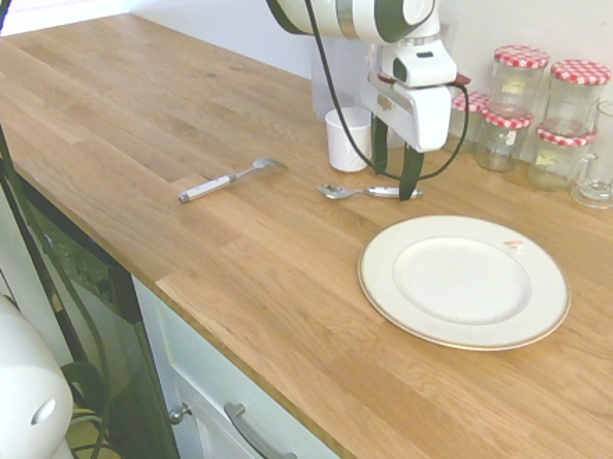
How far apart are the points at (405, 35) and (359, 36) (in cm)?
4.9
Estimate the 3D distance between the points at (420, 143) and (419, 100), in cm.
5.3
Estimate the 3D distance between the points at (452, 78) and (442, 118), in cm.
4.7
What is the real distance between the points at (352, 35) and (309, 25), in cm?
5.4
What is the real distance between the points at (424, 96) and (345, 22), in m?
0.130
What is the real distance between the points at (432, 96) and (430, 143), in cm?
5.6
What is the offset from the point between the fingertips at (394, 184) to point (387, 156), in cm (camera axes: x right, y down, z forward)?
-0.8, -4.4, 1.6
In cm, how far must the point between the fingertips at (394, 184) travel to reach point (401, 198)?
4.9
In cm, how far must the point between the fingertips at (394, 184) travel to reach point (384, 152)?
5.2
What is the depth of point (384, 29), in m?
0.569
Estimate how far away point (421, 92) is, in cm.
64.6
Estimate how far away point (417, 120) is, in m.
0.656
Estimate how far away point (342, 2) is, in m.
0.568
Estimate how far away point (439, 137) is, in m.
0.672
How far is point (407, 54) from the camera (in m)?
0.651
